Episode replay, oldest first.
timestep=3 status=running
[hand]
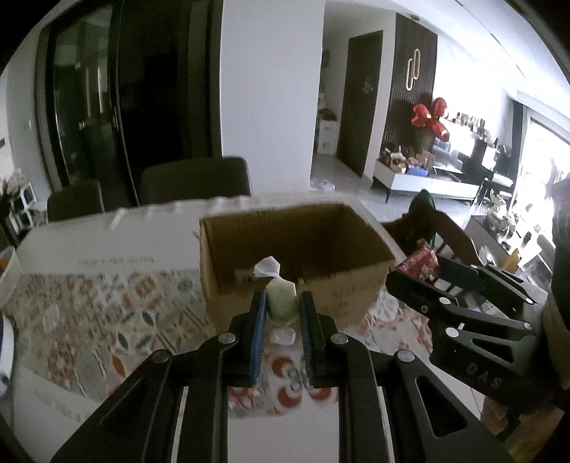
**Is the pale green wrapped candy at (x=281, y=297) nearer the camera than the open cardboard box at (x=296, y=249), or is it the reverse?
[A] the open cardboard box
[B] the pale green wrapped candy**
B

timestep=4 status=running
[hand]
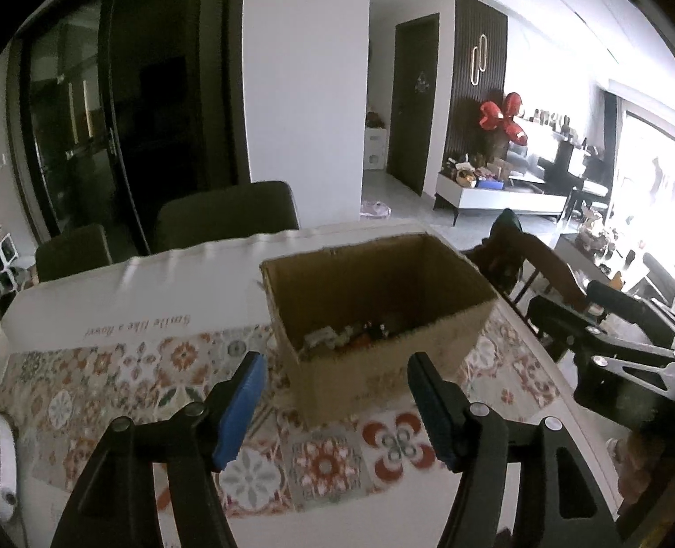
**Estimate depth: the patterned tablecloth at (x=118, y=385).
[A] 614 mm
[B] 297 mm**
B

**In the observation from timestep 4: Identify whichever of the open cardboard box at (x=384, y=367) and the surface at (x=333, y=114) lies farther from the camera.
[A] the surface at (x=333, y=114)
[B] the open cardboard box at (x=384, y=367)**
A

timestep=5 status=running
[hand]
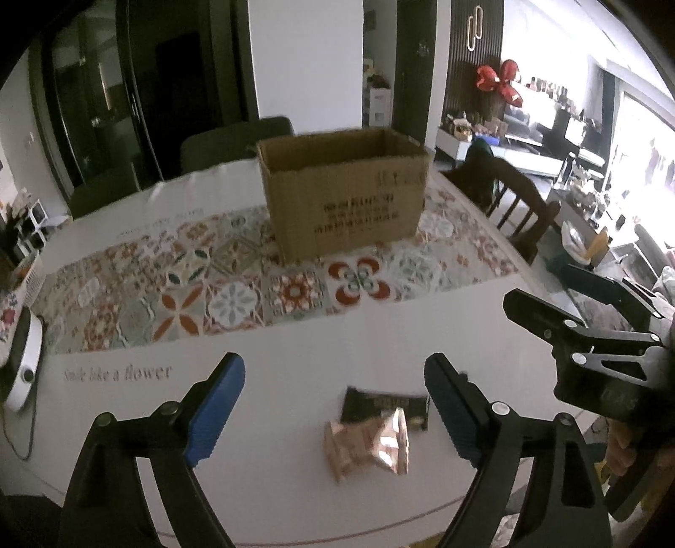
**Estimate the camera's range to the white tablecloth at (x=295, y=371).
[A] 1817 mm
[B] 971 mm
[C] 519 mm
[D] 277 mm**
D

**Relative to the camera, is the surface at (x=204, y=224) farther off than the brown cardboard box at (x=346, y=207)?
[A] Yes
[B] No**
A

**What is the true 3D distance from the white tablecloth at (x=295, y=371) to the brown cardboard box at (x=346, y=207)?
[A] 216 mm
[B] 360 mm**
A

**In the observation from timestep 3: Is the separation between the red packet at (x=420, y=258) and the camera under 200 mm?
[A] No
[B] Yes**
B

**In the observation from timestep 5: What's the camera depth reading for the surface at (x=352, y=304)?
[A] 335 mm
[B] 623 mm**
A

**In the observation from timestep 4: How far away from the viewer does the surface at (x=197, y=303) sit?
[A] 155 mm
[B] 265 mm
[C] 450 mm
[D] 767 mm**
C

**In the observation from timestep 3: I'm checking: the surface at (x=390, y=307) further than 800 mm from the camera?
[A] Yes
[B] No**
B

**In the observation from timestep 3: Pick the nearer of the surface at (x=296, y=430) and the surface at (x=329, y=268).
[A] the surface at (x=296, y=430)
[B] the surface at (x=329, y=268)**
A

